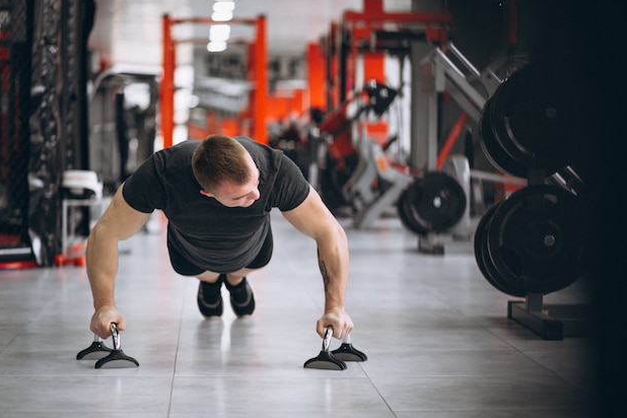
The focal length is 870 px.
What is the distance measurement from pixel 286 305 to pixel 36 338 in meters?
1.15

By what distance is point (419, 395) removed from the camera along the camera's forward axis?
89.3 inches

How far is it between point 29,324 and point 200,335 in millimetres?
711

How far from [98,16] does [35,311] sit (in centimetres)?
1188

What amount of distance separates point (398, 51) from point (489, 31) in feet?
20.2

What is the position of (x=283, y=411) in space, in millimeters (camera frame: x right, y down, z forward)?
(-72, 486, 2096)

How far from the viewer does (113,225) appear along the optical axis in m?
2.37

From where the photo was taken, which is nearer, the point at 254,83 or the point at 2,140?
the point at 2,140

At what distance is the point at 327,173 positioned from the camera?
9.13 meters

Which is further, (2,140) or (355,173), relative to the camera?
(355,173)

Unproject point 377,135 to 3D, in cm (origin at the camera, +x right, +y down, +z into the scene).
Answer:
(90, -103, 1223)

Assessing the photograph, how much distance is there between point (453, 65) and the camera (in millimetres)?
5304

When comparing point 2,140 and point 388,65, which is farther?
point 388,65

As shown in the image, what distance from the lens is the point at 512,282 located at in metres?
3.07

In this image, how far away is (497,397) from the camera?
2248mm

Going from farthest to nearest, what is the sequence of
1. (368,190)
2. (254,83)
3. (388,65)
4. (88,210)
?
1. (388,65)
2. (254,83)
3. (368,190)
4. (88,210)

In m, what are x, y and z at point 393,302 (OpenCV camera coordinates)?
(0.36, 0.42, 3.91)

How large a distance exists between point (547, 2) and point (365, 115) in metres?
7.10

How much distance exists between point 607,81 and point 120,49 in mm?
19137

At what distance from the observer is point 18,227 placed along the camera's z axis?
588 centimetres

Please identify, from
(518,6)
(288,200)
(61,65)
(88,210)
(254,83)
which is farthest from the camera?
(254,83)

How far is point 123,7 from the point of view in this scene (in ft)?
44.7

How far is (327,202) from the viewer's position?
8.93m
